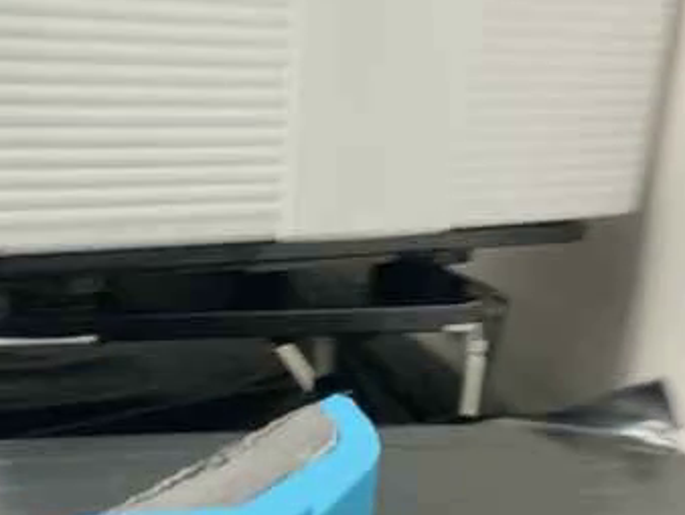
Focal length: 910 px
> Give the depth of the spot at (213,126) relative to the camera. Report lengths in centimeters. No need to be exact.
35
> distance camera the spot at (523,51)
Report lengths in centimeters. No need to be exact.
38
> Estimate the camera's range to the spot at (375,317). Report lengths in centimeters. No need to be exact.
42
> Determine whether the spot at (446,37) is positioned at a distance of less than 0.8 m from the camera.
Yes.
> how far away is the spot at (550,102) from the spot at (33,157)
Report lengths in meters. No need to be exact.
0.21
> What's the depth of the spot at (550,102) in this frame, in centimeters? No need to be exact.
39
